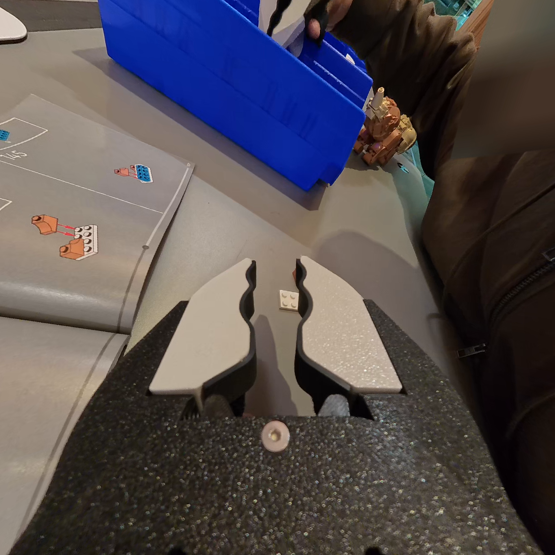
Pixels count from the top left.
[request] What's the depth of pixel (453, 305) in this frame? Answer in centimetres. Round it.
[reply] 29
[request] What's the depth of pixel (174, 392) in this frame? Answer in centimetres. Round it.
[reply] 6
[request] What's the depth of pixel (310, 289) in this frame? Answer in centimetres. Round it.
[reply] 10
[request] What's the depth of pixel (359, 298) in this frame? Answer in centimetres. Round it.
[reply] 10
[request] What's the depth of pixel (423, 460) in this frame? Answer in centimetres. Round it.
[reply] 5
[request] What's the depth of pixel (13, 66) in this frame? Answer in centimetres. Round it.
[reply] 19
